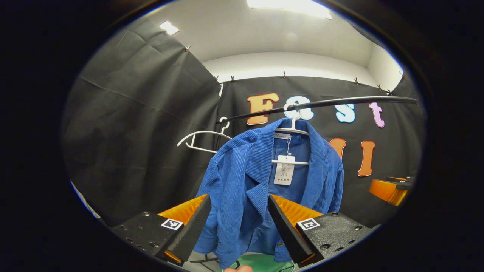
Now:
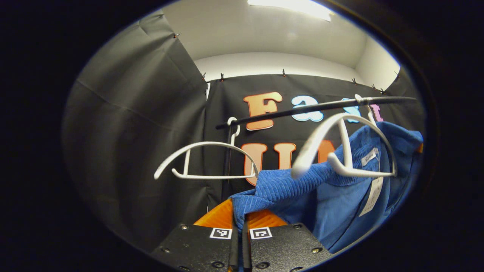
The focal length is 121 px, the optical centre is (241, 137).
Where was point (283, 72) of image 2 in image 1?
[283, 74]
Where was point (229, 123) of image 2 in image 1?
[220, 120]
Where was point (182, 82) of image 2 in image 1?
[198, 87]
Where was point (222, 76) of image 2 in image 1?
[232, 78]
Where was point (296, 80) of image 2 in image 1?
[294, 82]
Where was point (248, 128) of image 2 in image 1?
[248, 123]
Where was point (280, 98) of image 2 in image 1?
[276, 98]
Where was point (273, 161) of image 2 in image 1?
hidden
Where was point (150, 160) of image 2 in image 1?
[173, 143]
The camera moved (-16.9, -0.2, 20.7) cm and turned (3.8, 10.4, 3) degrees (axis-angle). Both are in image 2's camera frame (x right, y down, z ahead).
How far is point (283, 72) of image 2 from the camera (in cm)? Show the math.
Match in image 1: (283, 74)
Lens distortion: too large to triangulate
Depth by eye ≈ 85.3 cm
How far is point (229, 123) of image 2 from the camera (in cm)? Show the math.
Match in image 1: (220, 120)
Lens distortion: small
Corrected for the turn = (220, 120) rotated by (-3.8, -10.4, -3) degrees = (196, 129)
Shift in x = 196 - 229 = -33 px
Pixels from centre = 196 - 241 = -45 px
Depth = (focal length · move right - pixels from centre · move ahead) / shift = (121 · (-16.9) - (-45) · 20.7) / (-33) = (-2044.9 - (-931.5)) / (-33) = -1113.4 / (-33) = 33.7 cm
